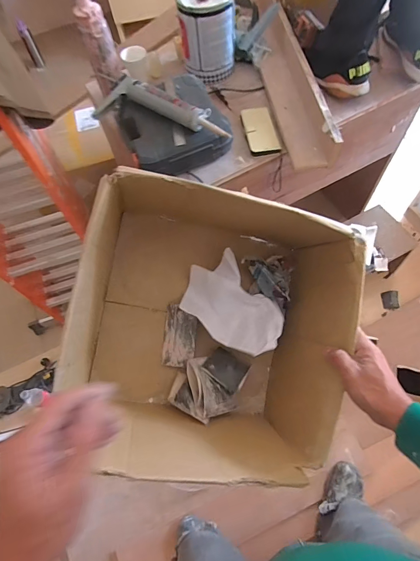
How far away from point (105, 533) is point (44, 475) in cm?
113.5

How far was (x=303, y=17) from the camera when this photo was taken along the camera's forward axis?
0.989 m

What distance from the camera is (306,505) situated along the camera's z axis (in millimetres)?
1106

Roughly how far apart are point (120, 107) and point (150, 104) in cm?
8.4

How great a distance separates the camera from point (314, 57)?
0.974 m

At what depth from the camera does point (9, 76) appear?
2.330 ft

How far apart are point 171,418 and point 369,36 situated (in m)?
1.009

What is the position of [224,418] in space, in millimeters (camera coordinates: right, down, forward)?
(25, 246, 612)

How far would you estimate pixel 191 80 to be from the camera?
0.952 m

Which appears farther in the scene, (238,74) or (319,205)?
(319,205)

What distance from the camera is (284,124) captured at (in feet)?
3.107

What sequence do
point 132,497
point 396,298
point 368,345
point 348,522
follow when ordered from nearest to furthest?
point 368,345
point 348,522
point 132,497
point 396,298

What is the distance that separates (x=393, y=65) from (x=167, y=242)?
3.139 feet

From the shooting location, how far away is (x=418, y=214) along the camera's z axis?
5.361ft

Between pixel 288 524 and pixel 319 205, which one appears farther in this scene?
pixel 319 205

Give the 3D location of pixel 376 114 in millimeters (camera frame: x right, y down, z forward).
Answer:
(492, -492, 1015)

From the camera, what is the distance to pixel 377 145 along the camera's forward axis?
114.9cm

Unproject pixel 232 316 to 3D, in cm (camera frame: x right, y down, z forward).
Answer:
(4.0, 6.2, 59.7)

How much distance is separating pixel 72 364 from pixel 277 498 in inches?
39.22

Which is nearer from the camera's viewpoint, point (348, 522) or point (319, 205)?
point (348, 522)

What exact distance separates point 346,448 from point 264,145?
40.38 inches

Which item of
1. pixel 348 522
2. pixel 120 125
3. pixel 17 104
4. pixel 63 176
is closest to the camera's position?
pixel 348 522

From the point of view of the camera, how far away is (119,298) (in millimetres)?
613
